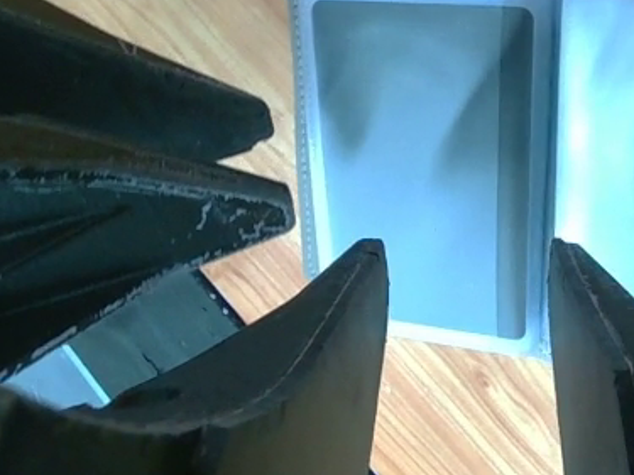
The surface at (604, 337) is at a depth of 3 in.
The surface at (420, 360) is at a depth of 9 in.
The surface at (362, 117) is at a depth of 7 in.
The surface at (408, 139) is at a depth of 7 in.
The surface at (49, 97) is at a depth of 6 in.
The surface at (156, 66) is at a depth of 6 in.
